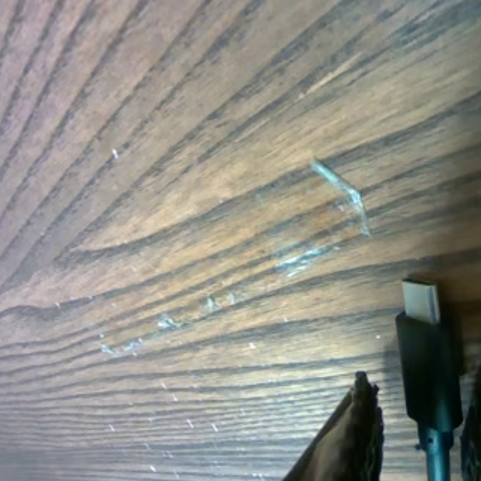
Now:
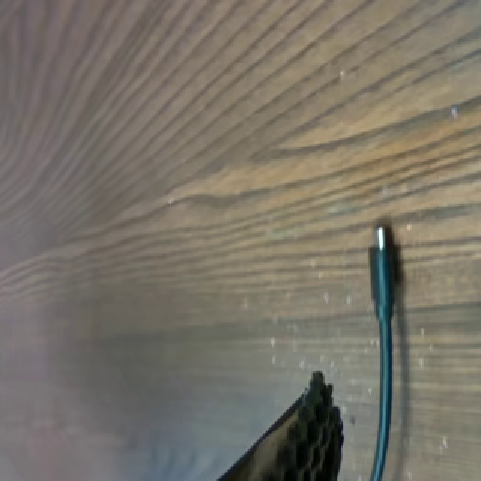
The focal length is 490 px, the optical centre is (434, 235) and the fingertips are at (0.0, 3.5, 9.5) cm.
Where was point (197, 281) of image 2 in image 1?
[56, 401]
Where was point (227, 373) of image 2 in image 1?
out of view
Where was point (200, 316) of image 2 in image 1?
[72, 437]
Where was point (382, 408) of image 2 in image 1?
out of view
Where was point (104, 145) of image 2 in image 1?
out of view
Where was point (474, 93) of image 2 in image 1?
[277, 171]
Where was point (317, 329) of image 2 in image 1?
[193, 457]
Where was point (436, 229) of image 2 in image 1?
[283, 348]
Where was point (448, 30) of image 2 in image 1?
[219, 83]
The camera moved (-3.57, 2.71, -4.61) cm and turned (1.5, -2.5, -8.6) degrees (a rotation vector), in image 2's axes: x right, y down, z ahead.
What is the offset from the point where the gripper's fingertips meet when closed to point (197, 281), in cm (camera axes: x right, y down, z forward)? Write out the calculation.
Same point in image 1: (56, 401)
Lens distortion: small
With the camera's turn undone = (56, 401) rotated by (-1.5, 2.5, 8.6) degrees = (66, 354)
Shift in x = 66 - 197 = -131 px
Pixels from centre = 66 - 434 = -368 px
Depth = (focal length · move right - pixels from centre · move ahead) / shift = (490 · (-3.57) - (-368) · (-4.61)) / (-131) = (-1749.3 - 1696.48) / (-131) = -3445.78 / (-131) = 26.3 cm
Right of the camera = (x - centre x) · depth / focal length = (197 - 434) · 26.3 / 490 = -12.7 cm
Down from the camera = (y - centre y) · depth / focal length = (281 - 235) · 26.3 / 490 = 2.5 cm
From the fingertips = (right, down, depth) - fingertips = (-12.7, 2.5, 26.3) - (0.0, 3.5, 9.5) = (-12.7, -1.0, 16.8) cm
If I closed now, would that point be between the fingertips? no
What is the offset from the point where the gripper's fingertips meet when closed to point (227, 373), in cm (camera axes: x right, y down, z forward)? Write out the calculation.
Same point in image 1: out of view, so can't triangulate
Depth by eye ≈ 27.2 cm
Right of the camera = (x - centre x) · depth / focal length = (227 - 434) · 27.2 / 490 = -11.5 cm
Down from the camera = (y - centre y) · depth / focal length = (373 - 235) · 27.2 / 490 = 7.7 cm
From the fingertips = (right, down, depth) - fingertips = (-11.5, 7.7, 27.2) - (0.0, 3.5, 9.5) = (-11.5, 4.2, 17.7) cm
If I closed now, would that point be between the fingertips? no
